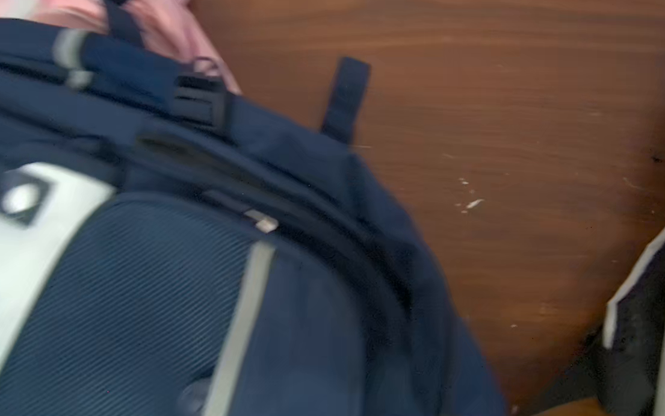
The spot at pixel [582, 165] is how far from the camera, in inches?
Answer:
The depth of the spot at pixel [582, 165] is 12.4 inches.
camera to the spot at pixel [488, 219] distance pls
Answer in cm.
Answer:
The spot at pixel [488, 219] lies at roughly 30.1 centimeters from the camera.
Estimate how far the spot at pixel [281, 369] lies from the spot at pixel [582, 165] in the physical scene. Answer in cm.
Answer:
The Euclidean distance from the spot at pixel [582, 165] to the spot at pixel [281, 369] measures 26.3 centimeters.
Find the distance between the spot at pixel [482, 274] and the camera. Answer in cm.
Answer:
Seen from the camera, the spot at pixel [482, 274] lies at a depth of 28.9 centimeters.
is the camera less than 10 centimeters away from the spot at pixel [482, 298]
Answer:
Nope.
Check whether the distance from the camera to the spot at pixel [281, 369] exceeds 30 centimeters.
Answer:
Nope.
